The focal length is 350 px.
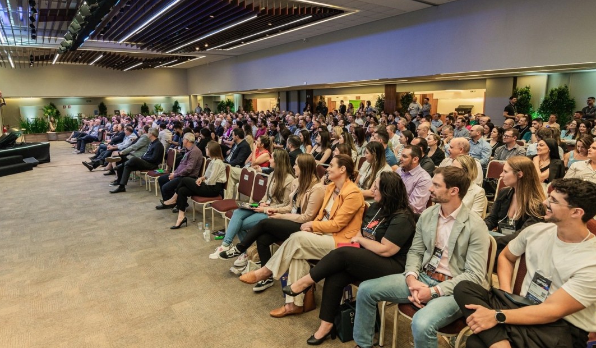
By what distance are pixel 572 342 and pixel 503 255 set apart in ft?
1.82

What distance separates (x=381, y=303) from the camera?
8.54 feet

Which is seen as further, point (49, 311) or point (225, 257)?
point (225, 257)

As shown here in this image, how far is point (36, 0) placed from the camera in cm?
942

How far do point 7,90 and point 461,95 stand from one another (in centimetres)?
2448

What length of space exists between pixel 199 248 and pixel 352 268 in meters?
2.52

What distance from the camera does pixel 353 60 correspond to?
13028mm

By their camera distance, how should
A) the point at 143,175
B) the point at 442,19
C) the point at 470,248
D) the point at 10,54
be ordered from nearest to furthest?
the point at 470,248 → the point at 143,175 → the point at 442,19 → the point at 10,54

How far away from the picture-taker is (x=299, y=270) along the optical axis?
9.43 feet

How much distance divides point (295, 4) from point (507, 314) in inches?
385

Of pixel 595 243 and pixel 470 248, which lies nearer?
pixel 595 243

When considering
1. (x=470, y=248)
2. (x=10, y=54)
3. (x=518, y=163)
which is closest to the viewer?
(x=470, y=248)

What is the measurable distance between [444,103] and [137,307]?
1535cm

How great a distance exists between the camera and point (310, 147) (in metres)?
7.11

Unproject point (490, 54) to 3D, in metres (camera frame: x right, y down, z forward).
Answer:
(4.97, -3.08, 9.28)

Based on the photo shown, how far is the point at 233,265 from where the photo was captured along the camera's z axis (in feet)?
12.5

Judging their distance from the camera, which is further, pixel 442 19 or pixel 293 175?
pixel 442 19

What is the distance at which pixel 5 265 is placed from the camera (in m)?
3.96

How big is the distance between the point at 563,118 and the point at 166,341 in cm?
1269

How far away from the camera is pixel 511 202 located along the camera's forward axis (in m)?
2.89

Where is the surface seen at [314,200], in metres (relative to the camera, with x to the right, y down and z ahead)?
(0.15, 0.25, 3.26)

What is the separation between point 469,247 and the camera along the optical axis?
7.06 feet

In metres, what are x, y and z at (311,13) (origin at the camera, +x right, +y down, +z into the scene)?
(0.40, -4.86, 10.81)
